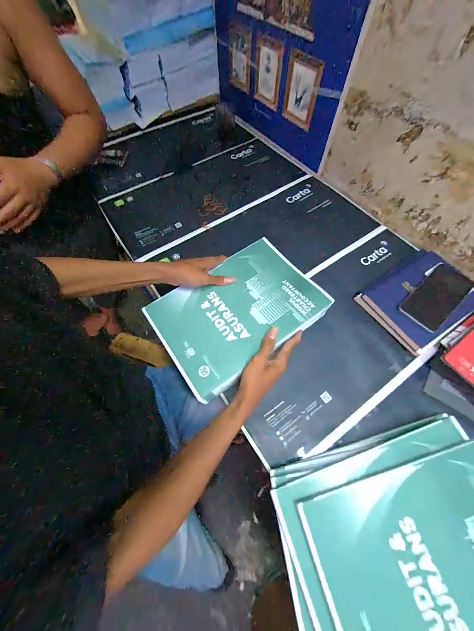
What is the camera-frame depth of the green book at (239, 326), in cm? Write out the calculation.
Edges: (171, 359), (302, 272)
True span parallel to the image plane ≈ 31.1 cm
Apparent span = √((302 − 171)² + (359 − 272)²) = 157 px
Focal length ≈ 230 px
Depth = focal length × true span / apparent span = 230 × 31.1 / 157 = 45.6 cm
